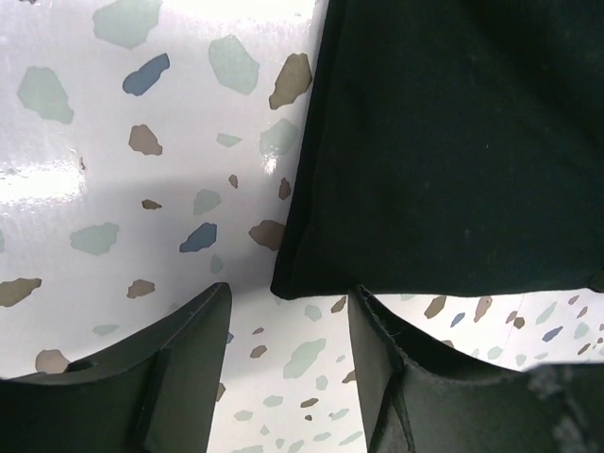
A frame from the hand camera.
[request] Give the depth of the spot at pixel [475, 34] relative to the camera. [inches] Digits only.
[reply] 5.3
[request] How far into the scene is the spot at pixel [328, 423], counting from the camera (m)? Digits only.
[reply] 0.215
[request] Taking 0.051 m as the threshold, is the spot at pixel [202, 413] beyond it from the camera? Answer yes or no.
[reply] Yes.
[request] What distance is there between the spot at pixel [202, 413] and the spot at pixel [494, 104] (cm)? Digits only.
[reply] 16.0
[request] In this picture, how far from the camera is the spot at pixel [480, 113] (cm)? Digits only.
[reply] 15.4
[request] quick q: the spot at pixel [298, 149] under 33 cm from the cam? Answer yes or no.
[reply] Yes.
